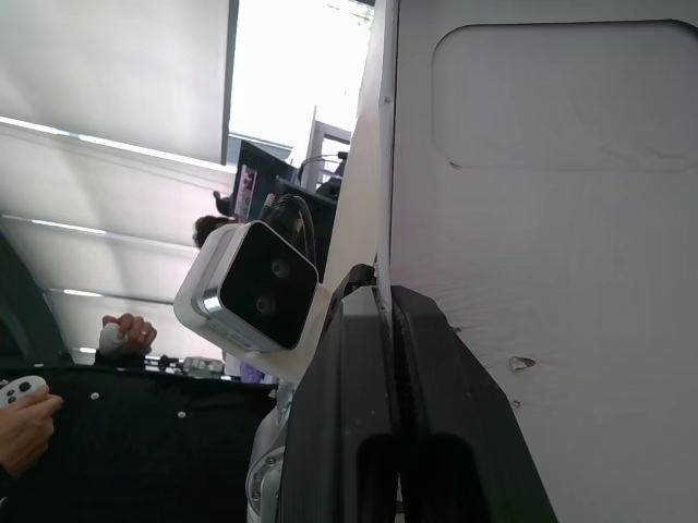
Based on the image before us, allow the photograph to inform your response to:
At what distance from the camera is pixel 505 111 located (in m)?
0.135

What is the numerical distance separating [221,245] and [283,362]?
0.180 ft

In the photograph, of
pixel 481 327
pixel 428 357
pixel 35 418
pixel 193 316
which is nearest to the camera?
pixel 428 357

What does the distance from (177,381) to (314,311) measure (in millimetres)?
785

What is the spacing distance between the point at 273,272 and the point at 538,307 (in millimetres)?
95

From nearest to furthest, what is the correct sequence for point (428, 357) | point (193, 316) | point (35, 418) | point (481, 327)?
point (428, 357) < point (481, 327) < point (193, 316) < point (35, 418)

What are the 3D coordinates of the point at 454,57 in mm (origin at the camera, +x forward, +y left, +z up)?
(139, -36, 67)

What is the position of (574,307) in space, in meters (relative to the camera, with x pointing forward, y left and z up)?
(0.113, -0.061, -0.012)

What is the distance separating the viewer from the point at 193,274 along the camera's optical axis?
168mm

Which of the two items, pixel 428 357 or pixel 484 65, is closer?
pixel 428 357

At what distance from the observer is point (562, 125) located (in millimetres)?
133

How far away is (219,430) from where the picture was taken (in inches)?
32.71

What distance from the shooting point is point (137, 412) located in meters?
0.825

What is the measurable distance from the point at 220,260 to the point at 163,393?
80.6cm

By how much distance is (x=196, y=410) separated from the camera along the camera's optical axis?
84.7 centimetres

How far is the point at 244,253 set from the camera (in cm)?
15.9

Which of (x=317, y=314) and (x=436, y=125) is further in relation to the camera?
(x=317, y=314)

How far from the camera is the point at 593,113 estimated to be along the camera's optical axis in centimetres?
13.4

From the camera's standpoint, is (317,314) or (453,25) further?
(317,314)

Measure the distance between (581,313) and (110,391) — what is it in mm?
928

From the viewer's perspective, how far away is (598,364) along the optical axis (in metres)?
0.108

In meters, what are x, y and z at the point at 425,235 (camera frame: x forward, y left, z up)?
(0.123, -0.024, 0.007)

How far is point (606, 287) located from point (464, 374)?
0.231 feet
